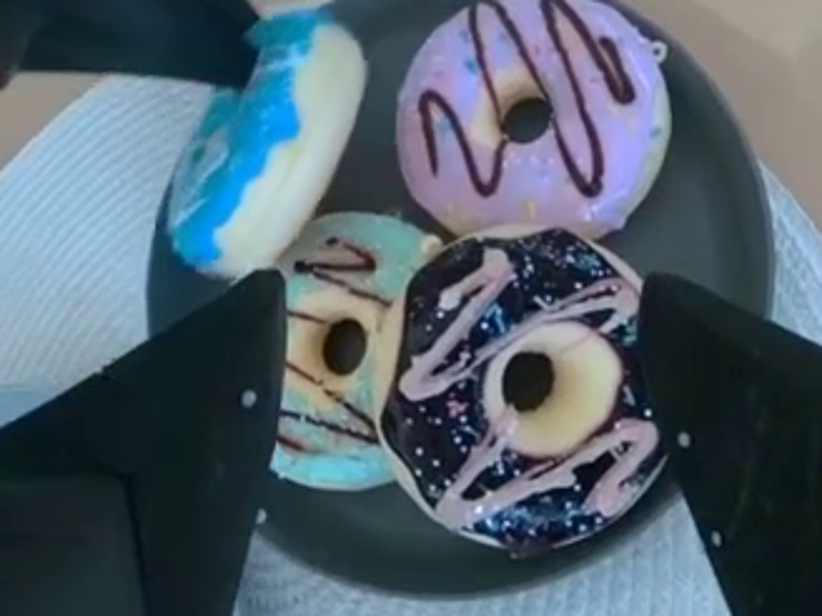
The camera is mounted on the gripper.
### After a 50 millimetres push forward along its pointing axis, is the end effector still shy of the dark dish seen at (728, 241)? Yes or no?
Yes

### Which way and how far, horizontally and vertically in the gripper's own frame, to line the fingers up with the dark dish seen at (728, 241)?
Aligning the claw with the dark dish seen at (728, 241) in the tool frame takes 84 millimetres right and 39 millimetres down.

